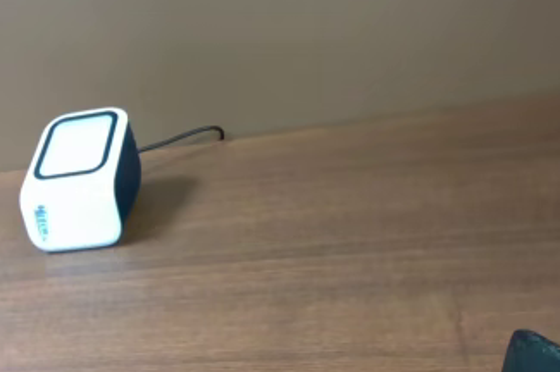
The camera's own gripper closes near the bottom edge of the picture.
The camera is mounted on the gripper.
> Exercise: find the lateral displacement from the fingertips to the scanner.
Left 13.6 centimeters
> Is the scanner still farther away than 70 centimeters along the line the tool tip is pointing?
No
